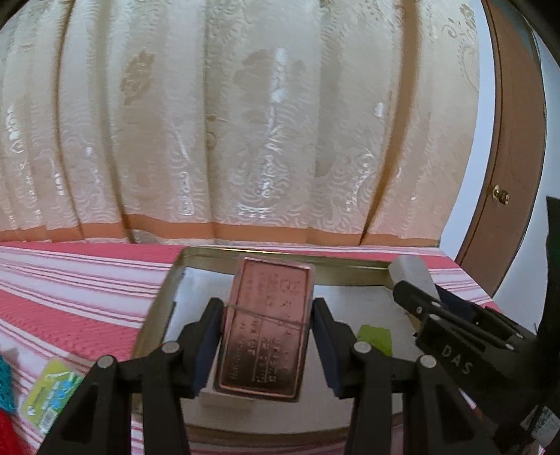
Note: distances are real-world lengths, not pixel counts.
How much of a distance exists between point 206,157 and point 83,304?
0.835 feet

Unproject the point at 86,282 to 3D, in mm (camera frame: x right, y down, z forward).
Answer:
(-260, 68, 221)

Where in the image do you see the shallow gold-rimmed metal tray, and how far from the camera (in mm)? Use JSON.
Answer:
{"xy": [161, 301], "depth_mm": 181}

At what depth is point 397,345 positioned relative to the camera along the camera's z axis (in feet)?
0.680

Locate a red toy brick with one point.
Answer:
(2, 436)

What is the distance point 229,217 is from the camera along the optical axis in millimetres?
352

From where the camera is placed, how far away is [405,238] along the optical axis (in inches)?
17.89

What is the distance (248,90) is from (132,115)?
0.557 ft

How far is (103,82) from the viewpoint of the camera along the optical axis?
0.214 metres

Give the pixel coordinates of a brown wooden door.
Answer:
[513,158]

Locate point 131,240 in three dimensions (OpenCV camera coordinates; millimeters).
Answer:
(-256, 18, 338)

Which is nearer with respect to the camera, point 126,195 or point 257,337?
point 257,337

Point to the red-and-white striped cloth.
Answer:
(67, 290)

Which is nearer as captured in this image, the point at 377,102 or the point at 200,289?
the point at 200,289

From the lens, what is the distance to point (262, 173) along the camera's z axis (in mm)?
323

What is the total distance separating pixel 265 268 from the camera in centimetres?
11.7

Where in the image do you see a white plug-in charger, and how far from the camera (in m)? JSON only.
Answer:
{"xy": [410, 271], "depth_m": 0.165}

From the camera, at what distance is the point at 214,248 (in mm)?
260

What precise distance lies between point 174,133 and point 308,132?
180 mm

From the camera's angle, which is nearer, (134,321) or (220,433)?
(220,433)

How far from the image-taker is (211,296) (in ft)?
0.797

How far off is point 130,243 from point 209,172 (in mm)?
178

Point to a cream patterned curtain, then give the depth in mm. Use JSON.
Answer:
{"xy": [236, 121], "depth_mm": 286}
